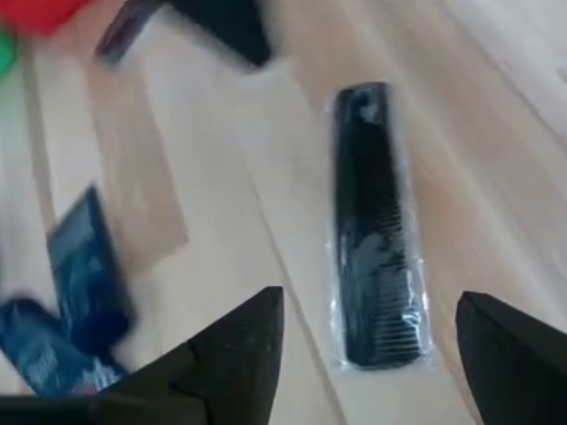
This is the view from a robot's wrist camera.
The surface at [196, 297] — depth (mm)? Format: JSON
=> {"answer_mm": 220}
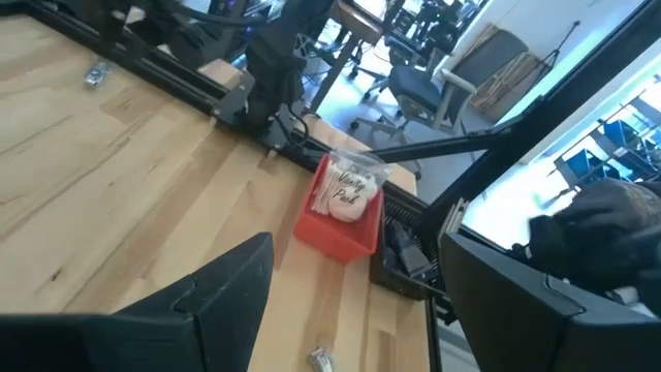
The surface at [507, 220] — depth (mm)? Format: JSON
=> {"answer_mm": 2940}
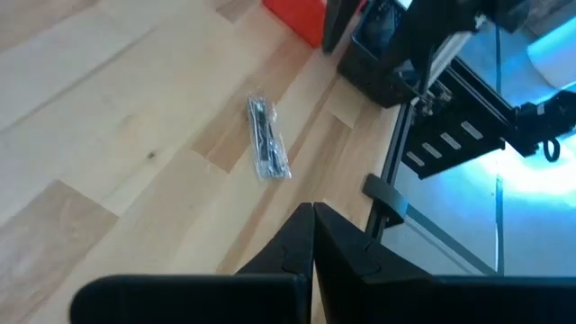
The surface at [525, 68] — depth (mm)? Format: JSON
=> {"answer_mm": 3307}
